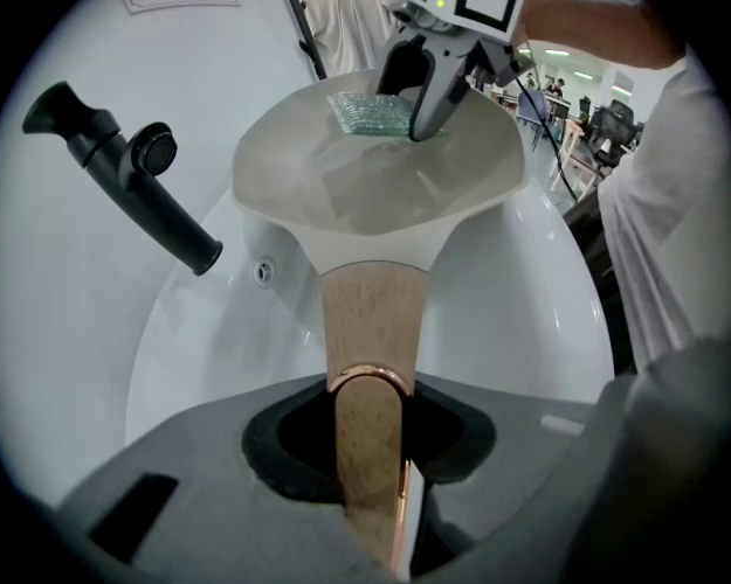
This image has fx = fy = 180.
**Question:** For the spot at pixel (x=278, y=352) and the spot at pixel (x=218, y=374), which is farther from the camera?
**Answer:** The spot at pixel (x=278, y=352).

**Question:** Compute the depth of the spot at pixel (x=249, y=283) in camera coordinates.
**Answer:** 15.9 centimeters.

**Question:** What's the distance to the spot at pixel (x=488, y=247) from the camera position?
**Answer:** 13.8 centimeters.

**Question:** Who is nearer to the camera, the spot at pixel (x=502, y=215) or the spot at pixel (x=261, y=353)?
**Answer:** The spot at pixel (x=502, y=215).

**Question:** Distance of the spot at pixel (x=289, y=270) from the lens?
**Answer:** 20.0 centimeters.

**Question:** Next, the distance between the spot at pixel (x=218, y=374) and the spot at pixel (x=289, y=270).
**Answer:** 13.2 centimeters.

